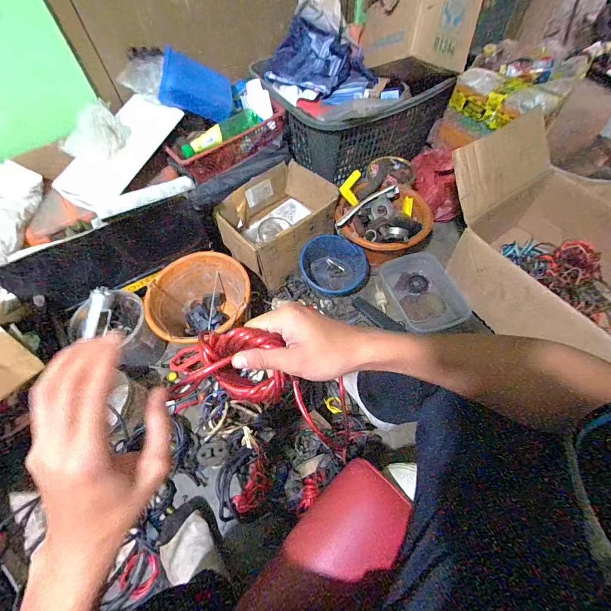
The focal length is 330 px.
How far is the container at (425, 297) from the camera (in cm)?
91.5
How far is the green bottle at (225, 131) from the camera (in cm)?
86.3
